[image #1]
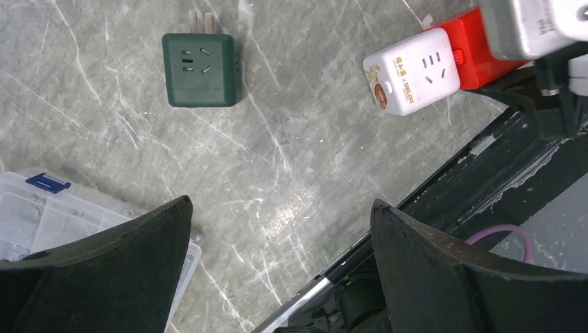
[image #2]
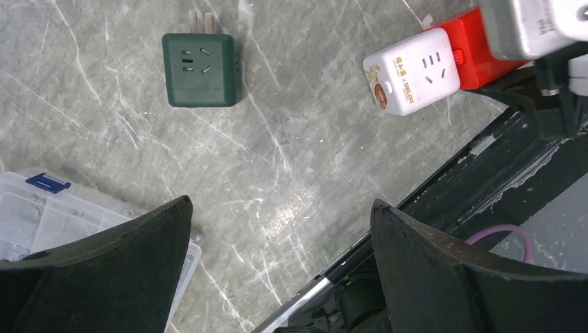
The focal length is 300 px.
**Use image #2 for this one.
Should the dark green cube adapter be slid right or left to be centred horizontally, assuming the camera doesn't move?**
right

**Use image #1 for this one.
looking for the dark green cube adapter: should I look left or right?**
left

